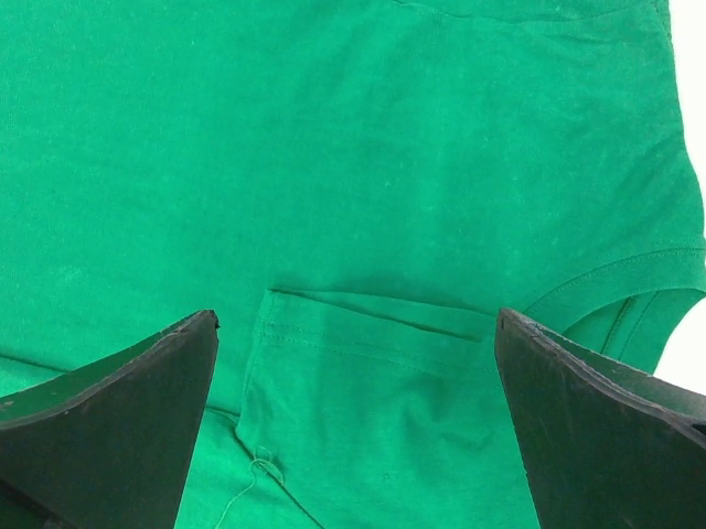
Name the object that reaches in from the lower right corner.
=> It is a dark gripper finger.
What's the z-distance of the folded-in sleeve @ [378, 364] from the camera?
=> 23.0 centimetres.
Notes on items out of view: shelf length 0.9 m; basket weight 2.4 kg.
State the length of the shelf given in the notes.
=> 0.9 m
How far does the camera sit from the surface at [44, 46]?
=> 25.1 centimetres.
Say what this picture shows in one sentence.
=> The picture shows a partly folded piece of clothing seen from above between two gripper fingers.
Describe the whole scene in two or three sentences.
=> A green fabric garment with stitched hems is spread out and partly folded, filling most of the view. Two dark gripper fingers reach in from the lower left and lower right corners. A white surface shows along the right edge.
